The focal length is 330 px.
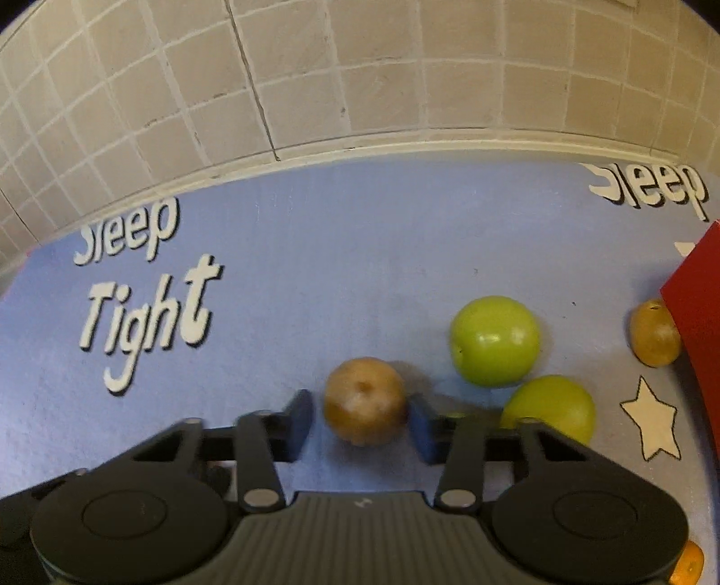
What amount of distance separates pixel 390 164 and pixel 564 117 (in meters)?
0.192

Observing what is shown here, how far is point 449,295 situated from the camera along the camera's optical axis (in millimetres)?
209

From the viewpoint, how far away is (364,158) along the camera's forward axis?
293 millimetres

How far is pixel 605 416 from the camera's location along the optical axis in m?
0.150

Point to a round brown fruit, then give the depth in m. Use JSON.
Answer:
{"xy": [364, 400], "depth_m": 0.130}

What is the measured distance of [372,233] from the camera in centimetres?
24.5

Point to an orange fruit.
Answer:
(688, 562)

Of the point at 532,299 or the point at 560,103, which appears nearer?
the point at 532,299

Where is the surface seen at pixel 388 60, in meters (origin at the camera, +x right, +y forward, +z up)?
(0.024, 0.224, 0.218)

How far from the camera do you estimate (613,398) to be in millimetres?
155

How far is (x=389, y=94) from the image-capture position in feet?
0.826

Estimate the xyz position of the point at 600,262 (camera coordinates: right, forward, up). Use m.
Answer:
(0.182, 0.206, 0.043)

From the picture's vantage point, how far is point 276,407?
181 mm

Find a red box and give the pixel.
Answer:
(699, 310)

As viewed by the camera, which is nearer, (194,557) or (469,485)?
(194,557)

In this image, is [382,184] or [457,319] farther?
[382,184]

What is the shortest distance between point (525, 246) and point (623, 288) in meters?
0.084

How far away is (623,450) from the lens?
13.6 cm

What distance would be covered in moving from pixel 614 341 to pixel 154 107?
43.3cm

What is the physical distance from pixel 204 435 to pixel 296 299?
0.148m
